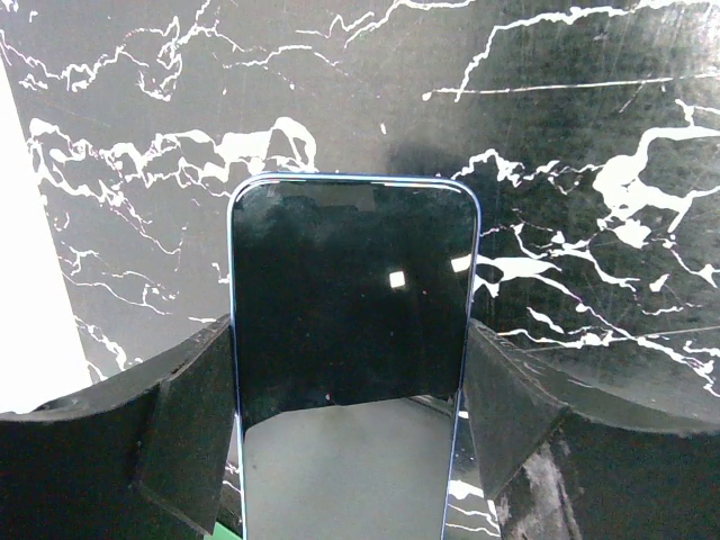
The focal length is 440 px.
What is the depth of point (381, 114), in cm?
14.2
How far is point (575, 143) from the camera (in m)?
0.12
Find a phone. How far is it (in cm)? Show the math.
Position in the image: (353, 269)
Edges: (235, 356), (464, 356)
Span in the image = 464 - 235 = 229 px
Physical span ≈ 6.9 cm
Distance from the camera = focal length × physical span / span in the image = 440 × 6.9 / 229 = 13.3 cm
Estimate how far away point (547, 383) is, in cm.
9.2
